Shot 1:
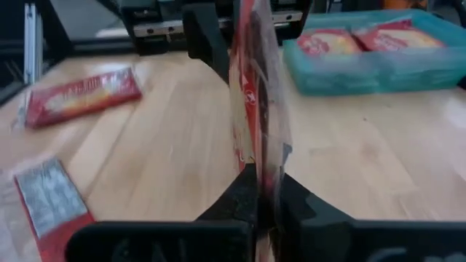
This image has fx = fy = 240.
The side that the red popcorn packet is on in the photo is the left.
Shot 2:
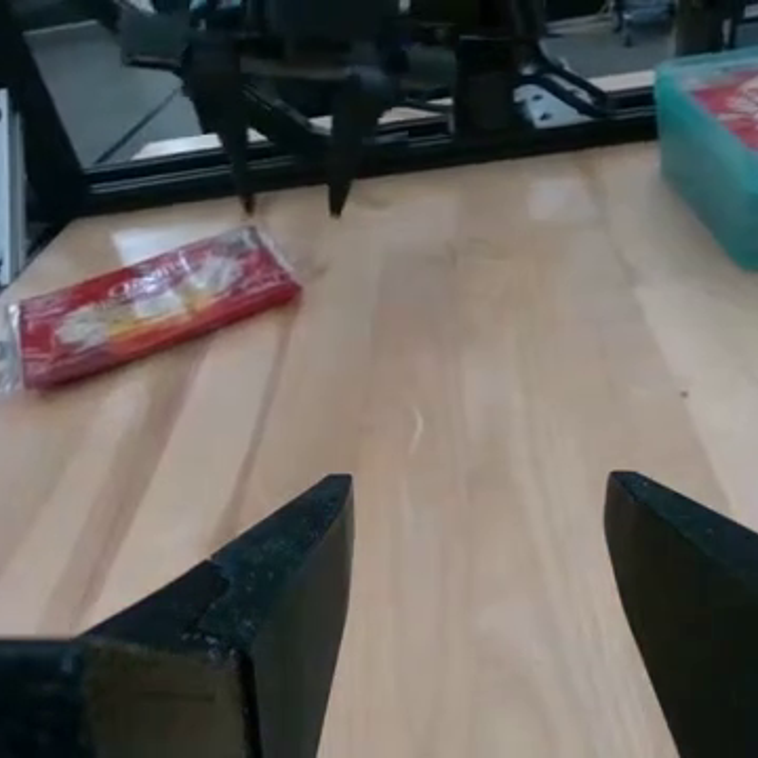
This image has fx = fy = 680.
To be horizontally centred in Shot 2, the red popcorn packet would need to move right.
